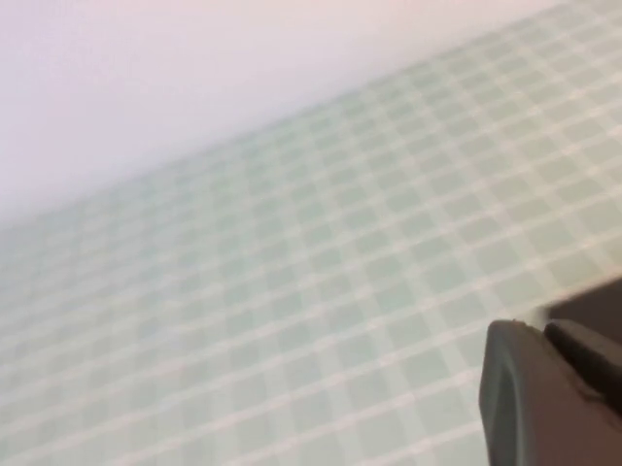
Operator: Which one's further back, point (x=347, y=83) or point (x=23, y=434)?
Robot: point (x=347, y=83)
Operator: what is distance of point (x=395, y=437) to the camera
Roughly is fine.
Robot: 41 cm
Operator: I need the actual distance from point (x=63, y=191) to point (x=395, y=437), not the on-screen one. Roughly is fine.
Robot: 53 cm
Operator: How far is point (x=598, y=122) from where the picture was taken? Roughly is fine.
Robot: 56 cm
